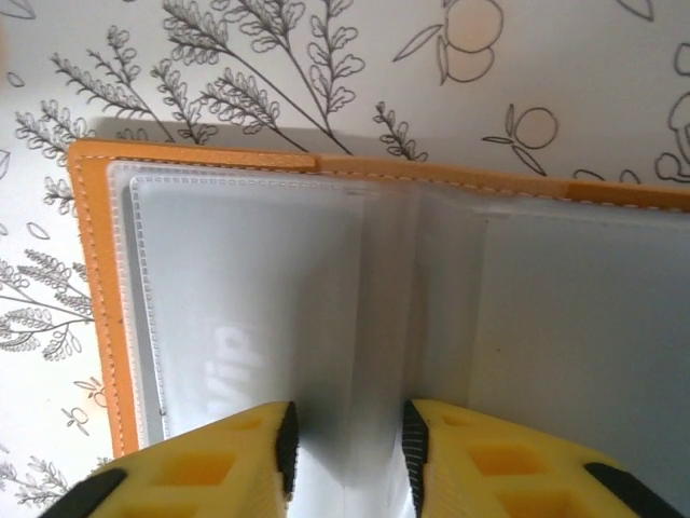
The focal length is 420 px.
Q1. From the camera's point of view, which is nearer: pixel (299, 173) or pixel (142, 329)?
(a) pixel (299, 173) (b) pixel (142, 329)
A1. a

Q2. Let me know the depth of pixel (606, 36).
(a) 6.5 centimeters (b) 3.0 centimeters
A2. a

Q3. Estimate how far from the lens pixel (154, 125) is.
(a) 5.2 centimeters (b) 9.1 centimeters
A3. b

